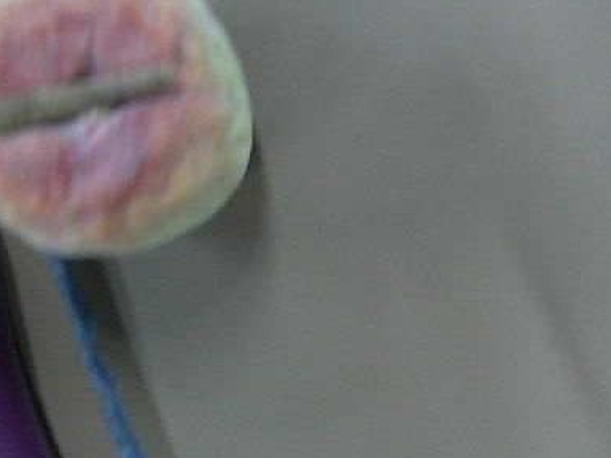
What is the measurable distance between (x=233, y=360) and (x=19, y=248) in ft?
0.266

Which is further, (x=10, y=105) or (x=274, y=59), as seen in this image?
(x=274, y=59)

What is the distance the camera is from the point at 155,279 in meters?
0.247

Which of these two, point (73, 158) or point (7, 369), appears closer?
point (73, 158)

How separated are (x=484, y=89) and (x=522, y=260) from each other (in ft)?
0.178

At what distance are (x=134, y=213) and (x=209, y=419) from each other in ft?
0.295

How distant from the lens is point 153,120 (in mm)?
181

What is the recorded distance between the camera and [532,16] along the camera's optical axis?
0.719 ft

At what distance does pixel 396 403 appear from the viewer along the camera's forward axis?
23.5 centimetres

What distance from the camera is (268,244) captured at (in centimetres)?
23.9

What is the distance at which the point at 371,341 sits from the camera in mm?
235

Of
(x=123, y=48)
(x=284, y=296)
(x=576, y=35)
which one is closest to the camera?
(x=123, y=48)

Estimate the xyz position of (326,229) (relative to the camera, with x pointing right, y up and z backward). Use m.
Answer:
(0.007, 0.000, -0.235)

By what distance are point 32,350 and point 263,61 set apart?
12.3 centimetres

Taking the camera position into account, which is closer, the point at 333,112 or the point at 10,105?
the point at 10,105

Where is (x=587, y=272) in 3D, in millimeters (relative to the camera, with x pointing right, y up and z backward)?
(87, -14, -221)

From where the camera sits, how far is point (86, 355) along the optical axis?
25.3 centimetres

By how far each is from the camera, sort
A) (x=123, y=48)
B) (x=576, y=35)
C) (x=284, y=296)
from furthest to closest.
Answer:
(x=284, y=296) → (x=576, y=35) → (x=123, y=48)

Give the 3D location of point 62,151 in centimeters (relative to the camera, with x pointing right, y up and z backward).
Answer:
(-5.9, 1.9, -18.3)

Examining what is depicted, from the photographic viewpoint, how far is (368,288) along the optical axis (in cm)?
23.4

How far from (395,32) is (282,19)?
3.7cm

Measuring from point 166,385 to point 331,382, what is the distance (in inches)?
2.15

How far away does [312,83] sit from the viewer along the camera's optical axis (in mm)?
233
